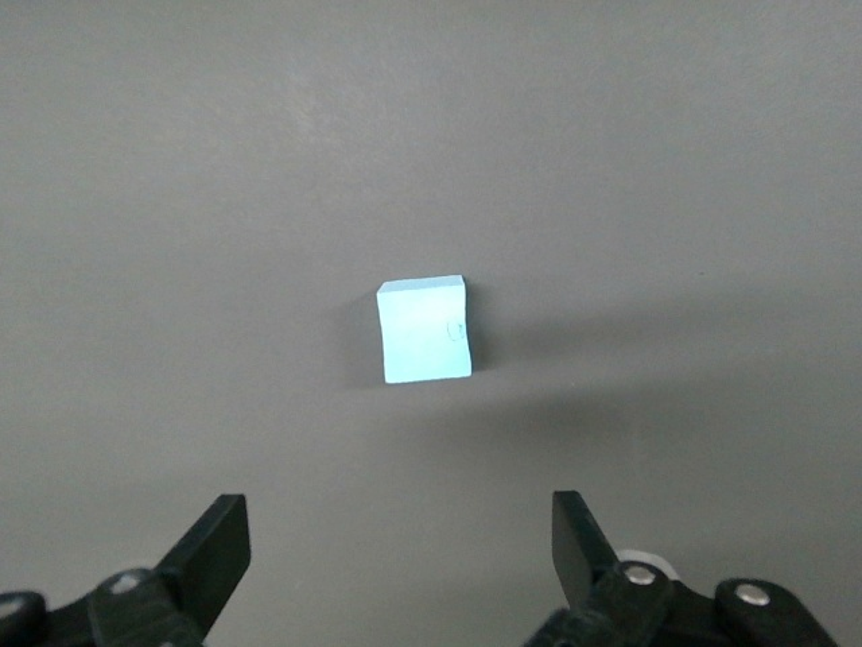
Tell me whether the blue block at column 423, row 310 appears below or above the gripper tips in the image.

above

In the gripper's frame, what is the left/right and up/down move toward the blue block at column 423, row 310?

0.3 cm right / 5.9 cm up

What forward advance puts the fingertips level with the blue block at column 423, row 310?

17.7 cm

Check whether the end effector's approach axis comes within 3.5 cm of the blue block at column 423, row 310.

no

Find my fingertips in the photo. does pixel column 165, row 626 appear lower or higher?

lower

